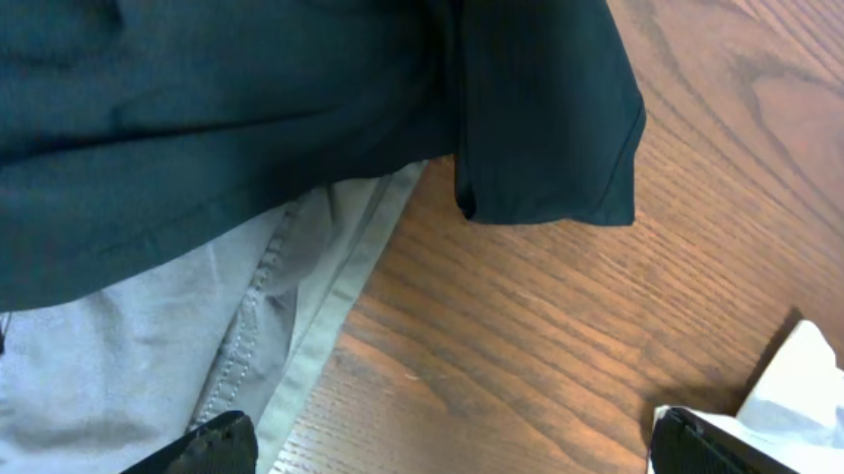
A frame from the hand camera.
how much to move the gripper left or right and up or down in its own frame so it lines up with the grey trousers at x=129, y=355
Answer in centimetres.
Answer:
Left 12.0 cm, down 3.4 cm
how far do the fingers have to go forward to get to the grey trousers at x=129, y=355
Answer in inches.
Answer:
2.8 in
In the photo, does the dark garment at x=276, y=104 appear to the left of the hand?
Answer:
Yep
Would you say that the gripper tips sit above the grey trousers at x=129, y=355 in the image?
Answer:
Nope
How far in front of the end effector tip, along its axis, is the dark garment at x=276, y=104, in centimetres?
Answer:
10.9 cm
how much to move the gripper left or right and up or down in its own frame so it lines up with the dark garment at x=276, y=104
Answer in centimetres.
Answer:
Left 6.4 cm, up 4.9 cm
